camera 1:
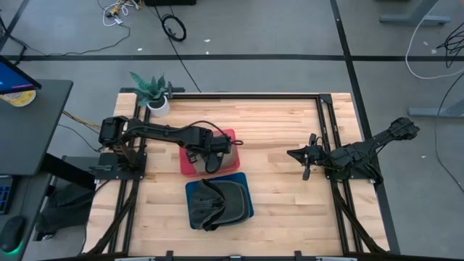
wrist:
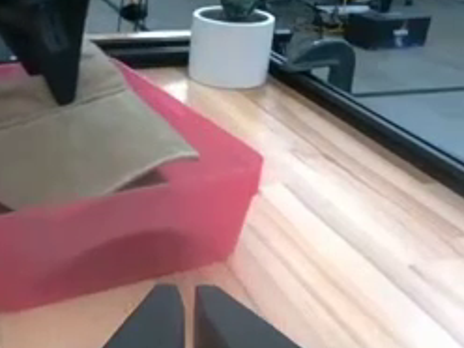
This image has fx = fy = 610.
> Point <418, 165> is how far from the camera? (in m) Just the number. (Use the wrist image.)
0.573
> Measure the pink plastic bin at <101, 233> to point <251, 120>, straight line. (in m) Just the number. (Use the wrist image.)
0.330
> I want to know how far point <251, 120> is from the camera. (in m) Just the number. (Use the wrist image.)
0.637
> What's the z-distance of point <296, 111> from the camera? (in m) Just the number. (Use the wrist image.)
0.678
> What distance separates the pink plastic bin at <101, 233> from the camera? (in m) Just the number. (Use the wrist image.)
0.332
